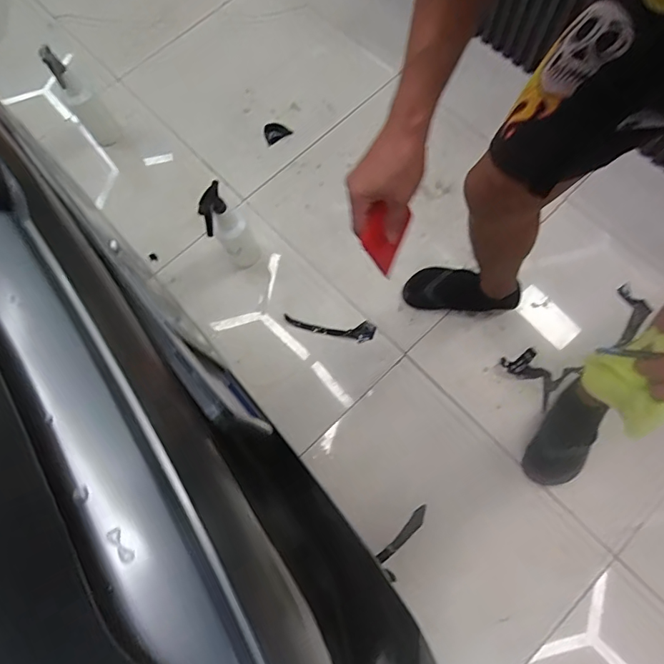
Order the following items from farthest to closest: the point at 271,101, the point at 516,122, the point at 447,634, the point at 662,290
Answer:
1. the point at 271,101
2. the point at 662,290
3. the point at 447,634
4. the point at 516,122

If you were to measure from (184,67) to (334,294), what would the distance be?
0.877 metres

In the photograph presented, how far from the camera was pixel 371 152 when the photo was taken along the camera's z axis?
0.509 metres

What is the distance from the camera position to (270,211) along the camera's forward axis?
1.251m

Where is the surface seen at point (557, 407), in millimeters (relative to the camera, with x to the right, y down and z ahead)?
(501, 169, 1041)

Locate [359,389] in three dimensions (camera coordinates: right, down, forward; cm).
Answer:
(6.3, 13.3, 108.6)

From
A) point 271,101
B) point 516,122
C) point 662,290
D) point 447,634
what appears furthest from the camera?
point 271,101

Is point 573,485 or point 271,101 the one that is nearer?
point 573,485

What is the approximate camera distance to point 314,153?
1.316 meters

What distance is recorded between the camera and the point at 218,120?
4.414 feet

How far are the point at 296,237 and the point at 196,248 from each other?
268 mm

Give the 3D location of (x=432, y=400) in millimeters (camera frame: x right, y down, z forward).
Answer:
(231, 157, 1072)

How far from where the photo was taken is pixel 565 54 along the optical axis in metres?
0.522

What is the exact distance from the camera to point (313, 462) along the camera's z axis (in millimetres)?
1003

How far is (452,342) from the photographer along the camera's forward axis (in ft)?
3.678

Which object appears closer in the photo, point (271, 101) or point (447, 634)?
point (447, 634)

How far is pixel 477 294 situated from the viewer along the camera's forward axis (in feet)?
3.719

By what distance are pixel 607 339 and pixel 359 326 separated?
58.5cm

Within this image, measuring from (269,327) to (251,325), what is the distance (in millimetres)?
43

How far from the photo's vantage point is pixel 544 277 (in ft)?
3.763

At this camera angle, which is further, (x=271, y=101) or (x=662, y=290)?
(x=271, y=101)

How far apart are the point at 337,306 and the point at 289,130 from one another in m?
0.569

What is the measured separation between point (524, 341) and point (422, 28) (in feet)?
2.755
